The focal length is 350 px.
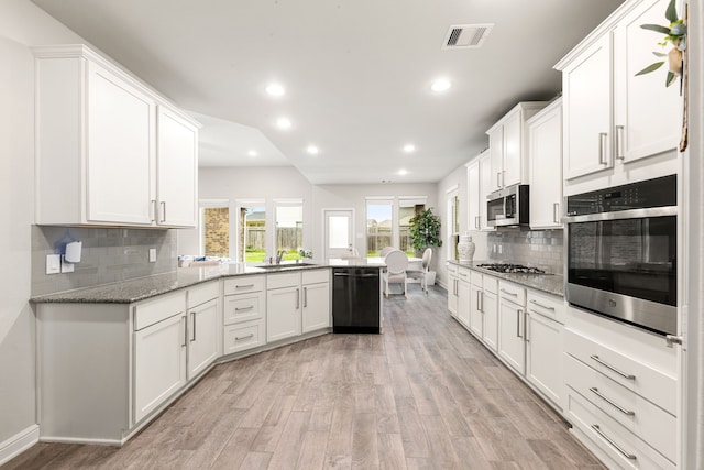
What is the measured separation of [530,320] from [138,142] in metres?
3.19

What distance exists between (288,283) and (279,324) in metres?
0.44

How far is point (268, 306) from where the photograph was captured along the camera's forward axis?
363 cm

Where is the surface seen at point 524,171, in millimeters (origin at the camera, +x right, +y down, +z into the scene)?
(1636, -606, 3285)

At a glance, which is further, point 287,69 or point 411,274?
point 411,274

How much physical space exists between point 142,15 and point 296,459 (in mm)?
2820

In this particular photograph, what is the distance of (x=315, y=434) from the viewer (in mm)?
2117

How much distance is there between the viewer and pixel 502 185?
3.73 meters

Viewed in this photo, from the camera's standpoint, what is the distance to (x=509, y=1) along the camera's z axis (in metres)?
2.04

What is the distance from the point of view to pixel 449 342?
12.8ft

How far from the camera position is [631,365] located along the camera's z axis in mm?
1621

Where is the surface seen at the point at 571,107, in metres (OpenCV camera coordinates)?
(1.36, -0.79, 2.14)

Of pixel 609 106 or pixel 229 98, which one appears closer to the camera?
pixel 609 106

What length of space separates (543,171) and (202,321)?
320cm

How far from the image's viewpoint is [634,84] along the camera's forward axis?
5.41 ft

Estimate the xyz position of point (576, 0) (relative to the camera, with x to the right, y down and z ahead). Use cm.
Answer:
(133, -138, 204)

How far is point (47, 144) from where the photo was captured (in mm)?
2051

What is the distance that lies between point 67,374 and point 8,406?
0.91ft

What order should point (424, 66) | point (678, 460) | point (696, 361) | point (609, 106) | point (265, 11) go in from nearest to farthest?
point (696, 361), point (678, 460), point (609, 106), point (265, 11), point (424, 66)

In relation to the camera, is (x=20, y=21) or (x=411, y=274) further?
(x=411, y=274)

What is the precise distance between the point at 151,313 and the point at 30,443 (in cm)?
93

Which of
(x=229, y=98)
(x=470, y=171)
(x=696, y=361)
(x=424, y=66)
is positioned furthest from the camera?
(x=470, y=171)

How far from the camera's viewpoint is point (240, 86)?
3.17 metres
